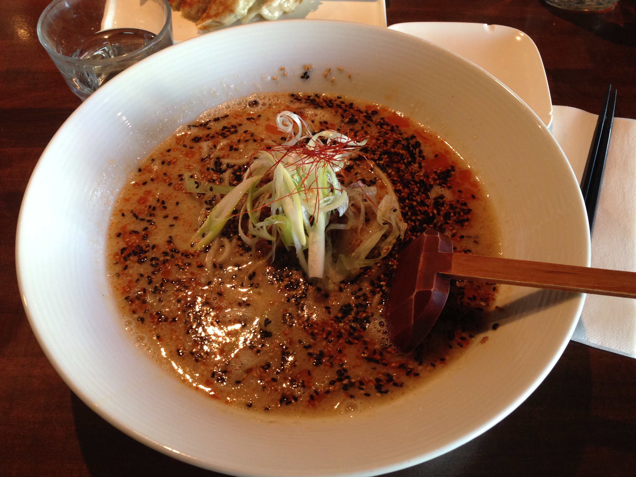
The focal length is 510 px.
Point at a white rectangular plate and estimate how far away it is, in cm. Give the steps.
Position in the image: (494, 56)
Edges: (395, 24), (549, 89)
Apparent span = √((549 − 395)² + (89 − 24)²) = 167 px
Physical span ≈ 10.6 cm
Depth = focal length × physical span ÷ apparent span = 510 × 10.6 ÷ 167 = 32.4 cm
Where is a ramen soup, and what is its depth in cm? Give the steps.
Position in the image: (273, 284)
Edges: (110, 275), (495, 230)
Apparent span = √((495 − 110)² + (275 − 230)²) = 388 px
Physical span ≈ 18.4 cm
Depth = focal length × physical span ÷ apparent span = 510 × 18.4 ÷ 388 = 24.2 cm
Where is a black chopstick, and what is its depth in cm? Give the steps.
Position in the image: (597, 157)
Edges: (589, 229), (610, 84)
Apparent span = √((610 − 589)² + (229 − 84)²) = 147 px
Physical span ≈ 7.6 cm
Depth = focal length × physical span ÷ apparent span = 510 × 7.6 ÷ 147 = 26.4 cm
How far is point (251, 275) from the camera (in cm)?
24.0
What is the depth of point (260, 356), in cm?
22.1
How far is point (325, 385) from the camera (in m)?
0.213
